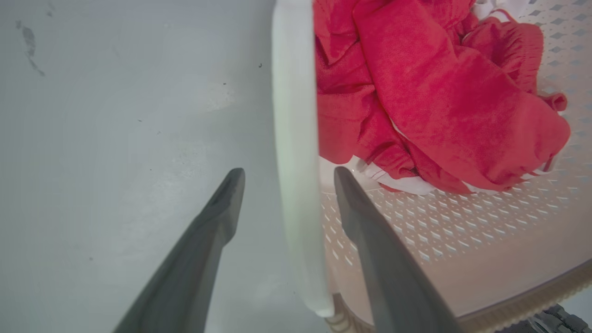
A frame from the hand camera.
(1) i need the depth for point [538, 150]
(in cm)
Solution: Depth: 19.5 cm.
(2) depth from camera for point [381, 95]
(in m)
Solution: Maybe 0.206 m.
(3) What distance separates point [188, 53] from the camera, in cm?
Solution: Looks like 20.3 cm.
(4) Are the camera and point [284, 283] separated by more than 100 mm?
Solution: Yes.
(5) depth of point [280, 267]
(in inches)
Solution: 11.3 in from the camera.
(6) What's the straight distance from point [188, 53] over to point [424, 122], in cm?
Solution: Close to 22.4 cm.
